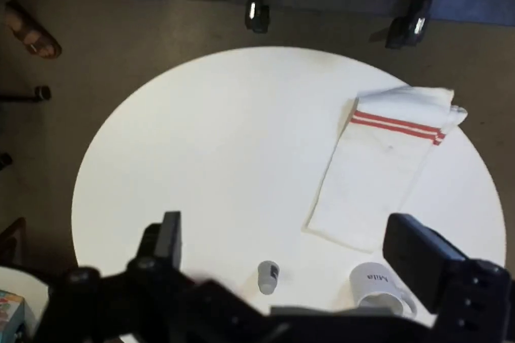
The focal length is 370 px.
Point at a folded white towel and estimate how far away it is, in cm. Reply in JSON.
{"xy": [368, 183], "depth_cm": 69.4}
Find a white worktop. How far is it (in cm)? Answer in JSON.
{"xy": [211, 147], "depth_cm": 75.9}
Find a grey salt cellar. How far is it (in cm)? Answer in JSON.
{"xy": [268, 276], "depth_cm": 77.3}
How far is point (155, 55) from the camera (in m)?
1.495
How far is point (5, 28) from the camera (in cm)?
162.4
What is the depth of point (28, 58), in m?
1.647
